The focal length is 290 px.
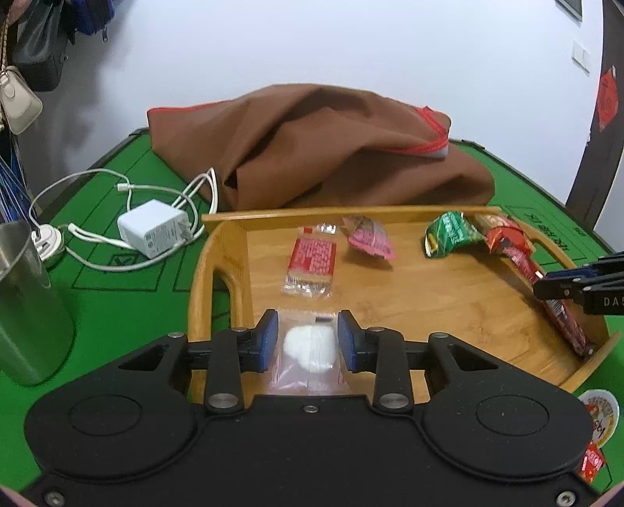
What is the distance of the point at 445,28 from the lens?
0.580 meters

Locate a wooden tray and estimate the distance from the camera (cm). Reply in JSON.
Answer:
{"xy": [218, 249], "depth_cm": 21.5}

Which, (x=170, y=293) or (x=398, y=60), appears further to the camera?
(x=398, y=60)

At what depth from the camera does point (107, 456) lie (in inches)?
1.32

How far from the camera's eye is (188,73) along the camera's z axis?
584mm

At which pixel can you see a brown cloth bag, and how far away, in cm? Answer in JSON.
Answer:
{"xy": [320, 148], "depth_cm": 26.0}

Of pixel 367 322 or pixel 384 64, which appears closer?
pixel 367 322

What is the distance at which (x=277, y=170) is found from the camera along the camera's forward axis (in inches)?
10.55

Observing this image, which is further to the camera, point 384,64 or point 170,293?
point 384,64

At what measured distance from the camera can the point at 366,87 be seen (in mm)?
675

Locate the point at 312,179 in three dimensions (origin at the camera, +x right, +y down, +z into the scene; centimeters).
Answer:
(0.2, -6.3, 27.0)

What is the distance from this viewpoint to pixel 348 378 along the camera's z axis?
0.162 metres

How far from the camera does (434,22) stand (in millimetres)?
567

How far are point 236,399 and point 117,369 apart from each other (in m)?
0.036

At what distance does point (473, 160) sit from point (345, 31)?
509mm

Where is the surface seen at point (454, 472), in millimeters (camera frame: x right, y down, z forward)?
(26, 41, 36)

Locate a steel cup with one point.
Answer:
(27, 304)

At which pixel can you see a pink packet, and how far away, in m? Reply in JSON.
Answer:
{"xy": [369, 238], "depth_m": 0.242}

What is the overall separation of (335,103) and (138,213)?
0.804 feet

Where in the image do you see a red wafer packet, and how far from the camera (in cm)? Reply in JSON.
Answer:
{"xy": [312, 261], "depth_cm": 23.8}

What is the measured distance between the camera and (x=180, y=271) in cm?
24.2

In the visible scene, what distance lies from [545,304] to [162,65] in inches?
33.56

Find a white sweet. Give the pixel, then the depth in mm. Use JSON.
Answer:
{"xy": [309, 344], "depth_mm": 161}
